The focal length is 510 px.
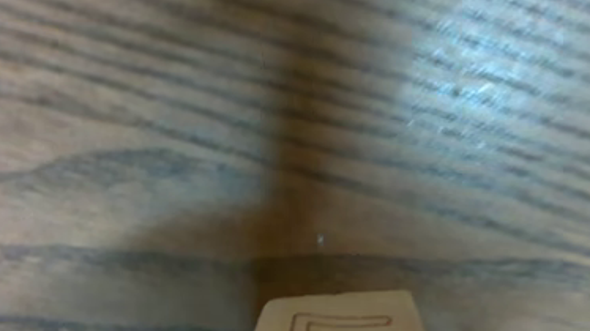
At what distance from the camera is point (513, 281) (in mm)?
99

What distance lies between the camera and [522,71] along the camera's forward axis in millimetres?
94

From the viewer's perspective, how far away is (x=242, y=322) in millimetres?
105

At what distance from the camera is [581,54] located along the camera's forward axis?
0.09m

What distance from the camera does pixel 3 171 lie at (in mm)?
105

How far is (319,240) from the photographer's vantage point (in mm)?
101

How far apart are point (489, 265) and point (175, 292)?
64 millimetres

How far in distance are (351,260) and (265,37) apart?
46 millimetres

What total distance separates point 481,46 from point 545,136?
0.070 feet

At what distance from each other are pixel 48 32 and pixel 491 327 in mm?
103

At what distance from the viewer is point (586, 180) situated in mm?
95

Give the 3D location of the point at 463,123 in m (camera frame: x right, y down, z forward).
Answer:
(0.032, -0.008, 0.096)

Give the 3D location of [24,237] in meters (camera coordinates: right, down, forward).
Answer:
(-0.052, 0.014, 0.106)

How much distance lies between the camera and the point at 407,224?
99 millimetres

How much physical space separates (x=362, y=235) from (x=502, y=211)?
0.03 meters

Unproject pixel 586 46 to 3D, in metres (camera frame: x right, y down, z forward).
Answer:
(0.055, -0.023, 0.092)

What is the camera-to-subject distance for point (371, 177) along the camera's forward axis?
0.10 m
